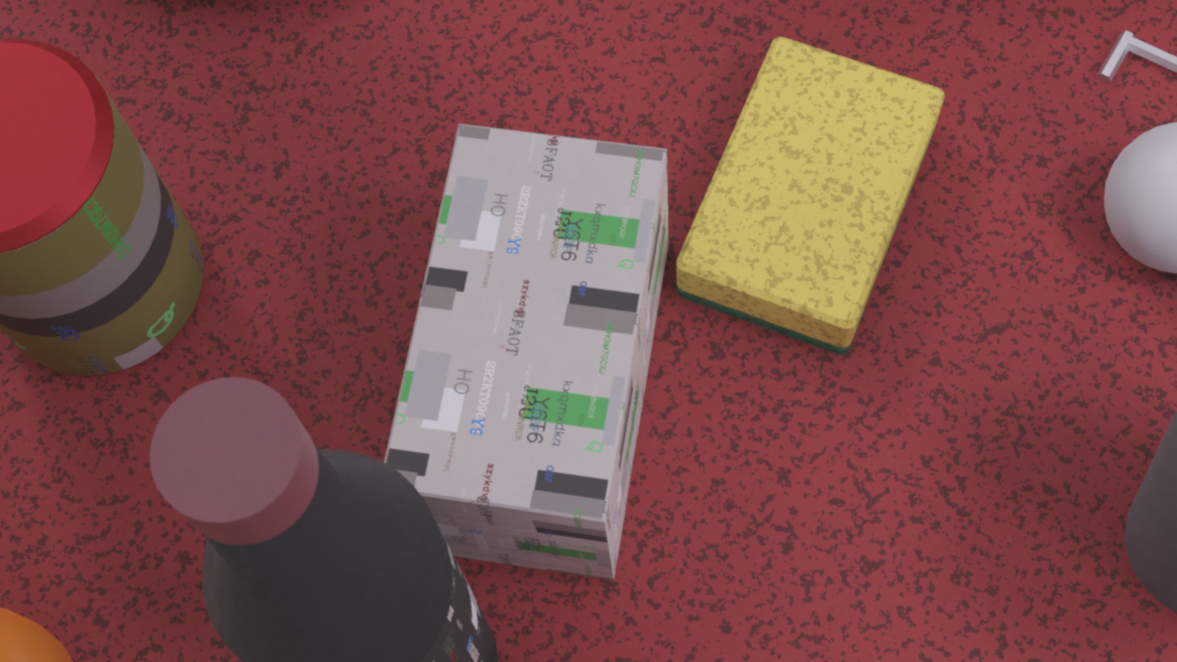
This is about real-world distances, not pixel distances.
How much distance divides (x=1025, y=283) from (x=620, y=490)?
16.8 cm

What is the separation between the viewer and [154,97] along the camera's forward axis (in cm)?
62.4

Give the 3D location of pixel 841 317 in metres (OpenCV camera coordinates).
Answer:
(0.084, -0.005, 0.546)

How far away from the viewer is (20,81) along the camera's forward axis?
1.641 ft

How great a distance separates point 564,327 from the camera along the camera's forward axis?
0.500 meters

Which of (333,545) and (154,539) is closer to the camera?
(333,545)

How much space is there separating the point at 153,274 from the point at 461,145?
113mm

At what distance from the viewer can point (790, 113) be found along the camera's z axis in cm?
57.6

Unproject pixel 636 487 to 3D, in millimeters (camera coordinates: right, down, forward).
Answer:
(16, 53, 556)

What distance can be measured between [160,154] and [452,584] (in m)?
0.259

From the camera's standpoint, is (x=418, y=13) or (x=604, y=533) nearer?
(x=604, y=533)

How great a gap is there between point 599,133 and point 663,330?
0.270 ft

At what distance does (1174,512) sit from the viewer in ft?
1.532

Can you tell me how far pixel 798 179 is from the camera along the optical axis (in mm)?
566

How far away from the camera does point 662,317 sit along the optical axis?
22.80 inches

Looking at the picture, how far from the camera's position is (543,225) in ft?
1.685

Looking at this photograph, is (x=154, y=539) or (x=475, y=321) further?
(x=154, y=539)
